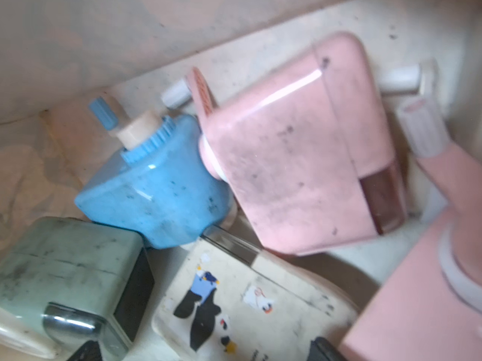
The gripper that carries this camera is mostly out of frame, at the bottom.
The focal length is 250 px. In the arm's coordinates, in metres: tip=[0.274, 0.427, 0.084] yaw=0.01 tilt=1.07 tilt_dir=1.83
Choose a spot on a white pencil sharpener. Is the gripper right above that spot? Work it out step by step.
White pencil sharpener: at (244, 321)
Spot straight below the gripper: (230, 357)
Gap right in the image: about 0.008 m
Gap up in the image: about 0.014 m
Image right, in the arm's axes = (cos(yaw), sin(yaw)) = (cos(0.01), sin(0.01)) = (1.000, 0.010)
Image up, in the arm's axes = (-sin(yaw), cos(yaw)) = (-0.010, 1.000)
Move = gap right * image right + gap up * image up = 0.008 * (1.000, 0.010) + 0.014 * (-0.010, 1.000) = (0.008, 0.014) m
Target = tip + move = (0.274, 0.427) + (0.008, 0.014) = (0.282, 0.441) m
Length of the move = sqrt(0.008^2 + 0.014^2) = 0.016 m
Lined up (within 0.02 m)? 0.016 < 0.02, so yes
